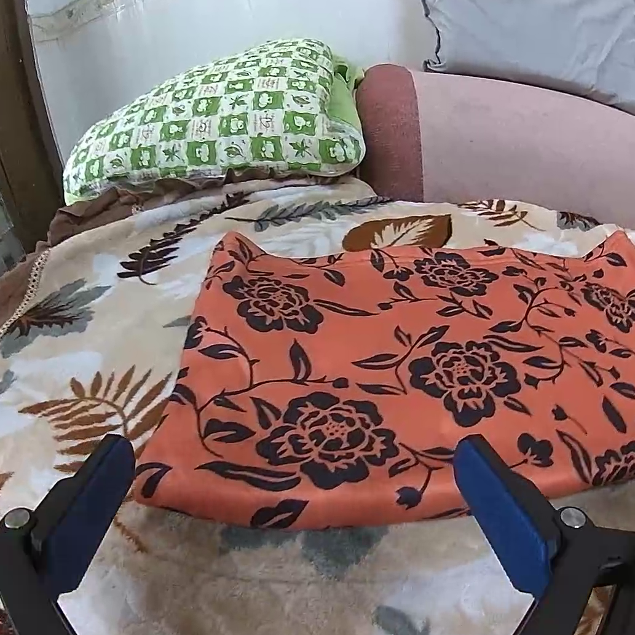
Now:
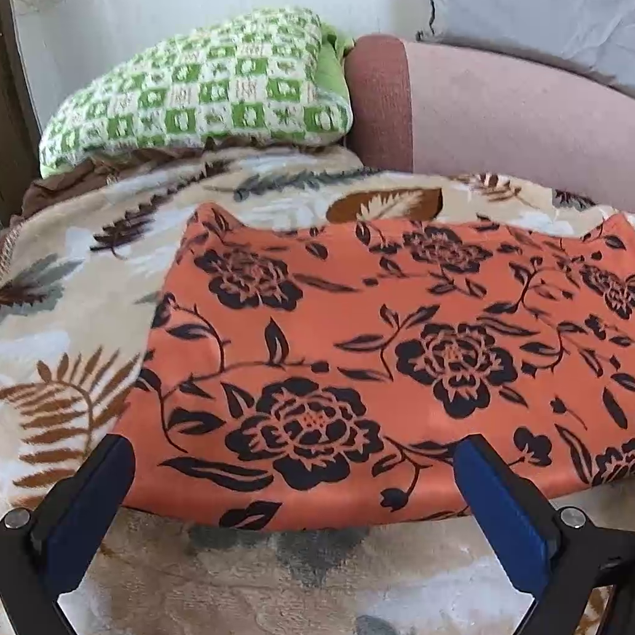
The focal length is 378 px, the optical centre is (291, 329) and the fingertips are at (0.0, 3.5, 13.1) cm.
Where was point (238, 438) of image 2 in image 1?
[267, 446]
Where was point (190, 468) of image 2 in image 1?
[225, 470]
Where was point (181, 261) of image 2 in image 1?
[209, 287]
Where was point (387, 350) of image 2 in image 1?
[401, 366]
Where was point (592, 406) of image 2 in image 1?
[592, 412]
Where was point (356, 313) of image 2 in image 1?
[372, 334]
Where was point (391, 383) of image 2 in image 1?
[405, 396]
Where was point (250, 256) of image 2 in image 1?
[273, 282]
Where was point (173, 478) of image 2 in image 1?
[209, 480]
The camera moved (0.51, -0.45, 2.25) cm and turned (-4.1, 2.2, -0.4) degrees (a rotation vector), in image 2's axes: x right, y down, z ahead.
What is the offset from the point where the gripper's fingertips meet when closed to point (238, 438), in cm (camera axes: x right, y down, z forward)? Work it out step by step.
In image 1: (267, 446)
Lens distortion: small
With the camera's turn undone = (267, 446) rotated by (4.1, -2.2, 0.4) degrees = (252, 417)
Parallax in y = 417 - 438 = -21 px
Pixels from centre = 417 - 329 = 88 px
Depth = (focal length * move down - pixels from centre * move ahead) / parallax = (378 * (-0.45) - 88 * 2.25) / (-21) = (-170.1 - 198) / (-21) = -368.1 / (-21) = 17.5 cm
Right of the camera ~ -2.5 cm
Down from the camera ~ 5.3 cm
From the fingertips = (right, down, depth) - fingertips = (-2.5, 5.3, 17.5) - (0.0, 3.5, 13.1) = (-2.5, 1.8, 4.4) cm
Is that point where the fingertips would close? no
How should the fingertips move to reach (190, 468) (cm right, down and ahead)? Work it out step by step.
In image 1: (225, 470)
Lens distortion: noticeable, but triangulation still works here
With the camera's turn undone = (225, 470) rotated by (4.1, -2.2, 0.4) degrees = (211, 440)
Parallax in y = 440 - 468 = -28 px
Pixels from centre = 440 - 329 = 111 px
Depth = (focal length * move down - pixels from centre * move ahead) / parallax = (378 * (-0.45) - 111 * 2.25) / (-28) = (-170.1 - 249.75) / (-28) = -419.85 / (-28) = 15.0 cm
Right of the camera ~ -4.3 cm
Down from the camera ~ 5.9 cm
From the fingertips = (right, down, depth) - fingertips = (-4.3, 5.9, 15.0) - (0.0, 3.5, 13.1) = (-4.3, 2.4, 1.9) cm
Is that point where the fingertips would close? no
